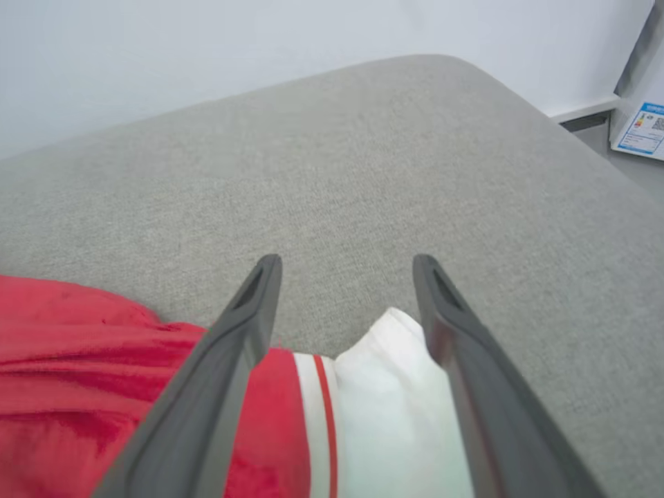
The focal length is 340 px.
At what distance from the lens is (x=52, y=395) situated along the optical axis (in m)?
0.146

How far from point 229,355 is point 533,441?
0.202ft

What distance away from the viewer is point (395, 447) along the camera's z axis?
138mm

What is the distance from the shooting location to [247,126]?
31.6 cm

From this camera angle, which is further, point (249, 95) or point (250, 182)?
point (249, 95)

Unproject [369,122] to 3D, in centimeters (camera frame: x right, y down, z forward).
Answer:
(3.4, -11.3, 30.0)

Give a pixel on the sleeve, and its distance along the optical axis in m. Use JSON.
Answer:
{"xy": [387, 402], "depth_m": 0.148}

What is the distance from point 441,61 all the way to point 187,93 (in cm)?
37.3

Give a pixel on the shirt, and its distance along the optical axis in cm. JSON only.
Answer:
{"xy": [40, 360], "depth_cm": 15.2}

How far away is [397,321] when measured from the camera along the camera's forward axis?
164mm

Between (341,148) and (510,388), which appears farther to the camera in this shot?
(341,148)

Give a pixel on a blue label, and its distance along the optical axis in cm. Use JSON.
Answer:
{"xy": [653, 124], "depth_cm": 60.1}

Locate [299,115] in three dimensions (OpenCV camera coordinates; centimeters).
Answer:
(-3.1, -12.8, 32.0)

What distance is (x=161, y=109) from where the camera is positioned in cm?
52.1

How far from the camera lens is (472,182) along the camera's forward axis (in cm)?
24.0

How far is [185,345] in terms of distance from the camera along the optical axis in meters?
0.161

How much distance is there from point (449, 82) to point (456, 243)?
0.222m

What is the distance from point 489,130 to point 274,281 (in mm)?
260

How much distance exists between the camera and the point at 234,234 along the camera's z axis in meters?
0.227

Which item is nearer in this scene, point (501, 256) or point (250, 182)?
point (501, 256)
